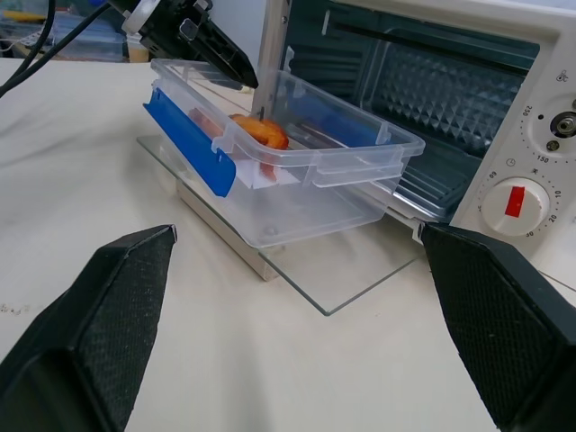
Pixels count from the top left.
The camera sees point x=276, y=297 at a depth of 231 millimetres.
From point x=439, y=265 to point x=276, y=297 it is 152 millimetres.
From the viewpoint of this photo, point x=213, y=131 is 229 millimetres away.
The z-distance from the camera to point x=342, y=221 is 266 millimetres.
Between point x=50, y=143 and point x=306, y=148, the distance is 262 millimetres.
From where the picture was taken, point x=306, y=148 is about 370 millimetres away.
